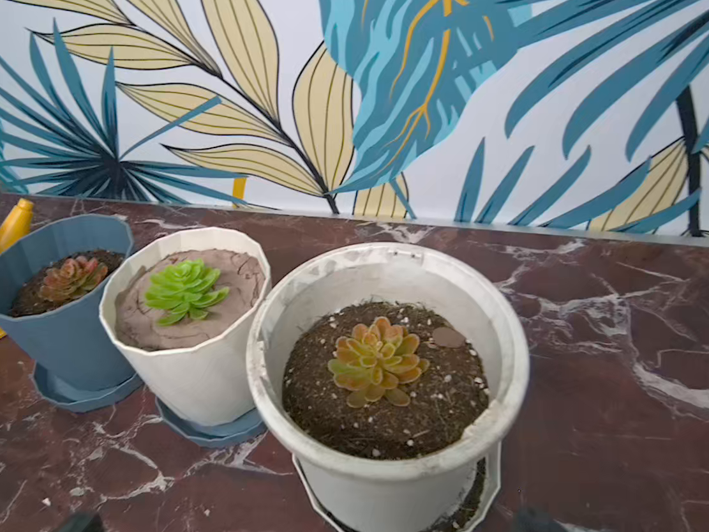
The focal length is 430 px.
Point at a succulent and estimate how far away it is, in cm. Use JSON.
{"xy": [374, 363], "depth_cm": 27.9}
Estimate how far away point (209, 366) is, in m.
0.314
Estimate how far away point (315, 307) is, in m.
0.331
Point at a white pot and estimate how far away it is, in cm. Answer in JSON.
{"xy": [196, 379], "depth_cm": 32.1}
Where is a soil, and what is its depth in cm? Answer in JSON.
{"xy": [379, 432], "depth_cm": 27.0}
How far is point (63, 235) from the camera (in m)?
0.447
